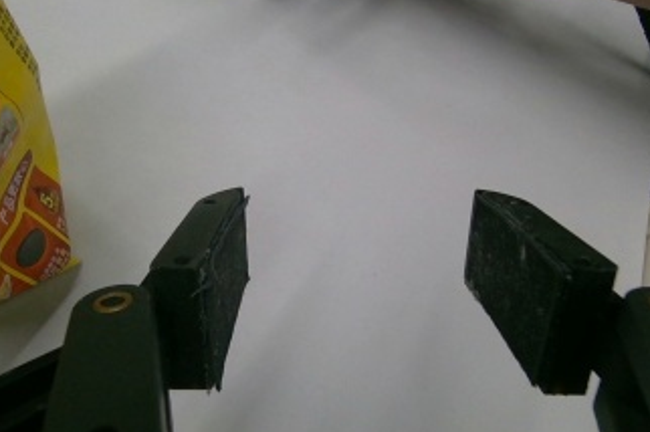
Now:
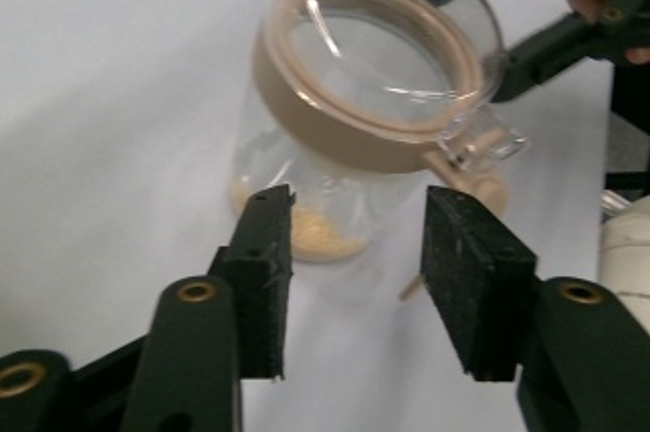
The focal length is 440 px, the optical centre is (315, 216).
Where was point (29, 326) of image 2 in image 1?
[119, 247]
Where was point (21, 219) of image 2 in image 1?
[113, 156]
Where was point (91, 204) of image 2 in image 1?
[174, 149]
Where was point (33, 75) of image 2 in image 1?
[124, 33]
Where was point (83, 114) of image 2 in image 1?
[167, 69]
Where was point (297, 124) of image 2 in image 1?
moved
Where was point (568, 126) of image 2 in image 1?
[621, 115]
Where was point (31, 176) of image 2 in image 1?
[122, 120]
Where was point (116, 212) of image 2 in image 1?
[195, 158]
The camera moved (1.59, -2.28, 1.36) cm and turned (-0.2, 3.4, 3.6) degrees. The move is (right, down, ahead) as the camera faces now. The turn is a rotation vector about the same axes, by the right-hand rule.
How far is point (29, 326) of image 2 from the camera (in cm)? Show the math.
Same point in image 1: (119, 247)
Lens distortion: small
Without the rotation = (119, 247) rotated by (0.2, -3.4, -3.6) degrees = (89, 260)
Disparity in y = 260 - 326 = -66 px
Pixels from centre = 260 - 216 = 44 px
Depth = (focal length * move down - pixels from centre * move ahead) / disparity = (440 * (-2.28) - 44 * 1.36) / (-66) = (-1003.2 - 59.84) / (-66) = -1063.04 / (-66) = 16.1 cm
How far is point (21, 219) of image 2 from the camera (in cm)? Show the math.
Same point in image 1: (113, 156)
Lens distortion: small
Without the rotation = (113, 156) rotated by (0.2, -3.4, -3.6) degrees = (77, 167)
Disparity in x = 77 - 21 = 56 px
Pixels from centre = 77 - 315 = -238 px
Depth = (focal length * move right - pixels from centre * move ahead) / disparity = (440 * 1.59 - (-238) * 1.36) / 56 = (699.6 - (-323.68)) / 56 = 1023.28 / 56 = 18.3 cm
